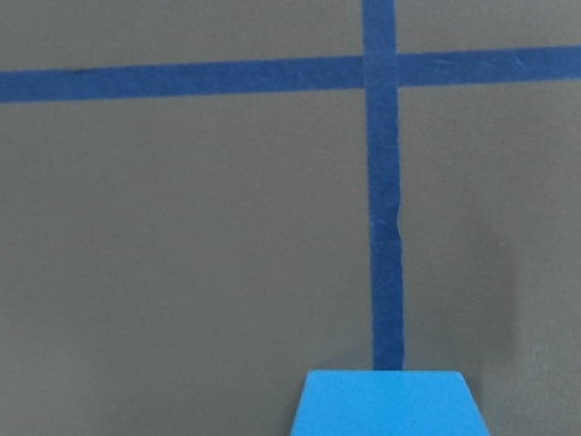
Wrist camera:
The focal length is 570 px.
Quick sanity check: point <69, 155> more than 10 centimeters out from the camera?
yep
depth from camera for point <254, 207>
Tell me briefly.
Point <254, 207> lies at roughly 7.1 inches from the camera.
